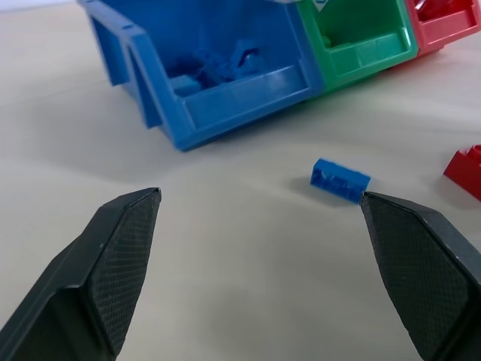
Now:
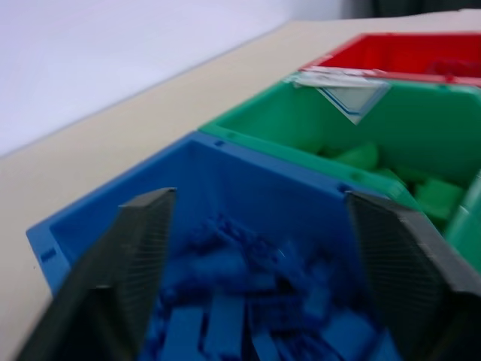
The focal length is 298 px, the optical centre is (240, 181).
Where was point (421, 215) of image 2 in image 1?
on the gripper
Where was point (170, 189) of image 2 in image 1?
on the gripper
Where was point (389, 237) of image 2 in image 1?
on the gripper
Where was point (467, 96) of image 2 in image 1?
out of view
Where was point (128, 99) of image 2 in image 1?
out of view
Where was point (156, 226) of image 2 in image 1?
on the gripper
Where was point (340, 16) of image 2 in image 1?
out of view
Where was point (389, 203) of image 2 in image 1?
on the gripper
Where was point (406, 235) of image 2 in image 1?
on the gripper
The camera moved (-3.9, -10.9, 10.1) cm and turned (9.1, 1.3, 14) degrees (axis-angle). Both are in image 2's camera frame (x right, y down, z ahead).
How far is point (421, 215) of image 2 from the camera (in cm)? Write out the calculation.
In image 1: it moves with the camera, so can't triangulate
Estimated depth ≈ 7.2 cm
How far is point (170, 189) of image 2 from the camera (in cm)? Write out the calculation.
In image 1: it moves with the camera, so can't triangulate
Estimated depth ≈ 9.8 cm
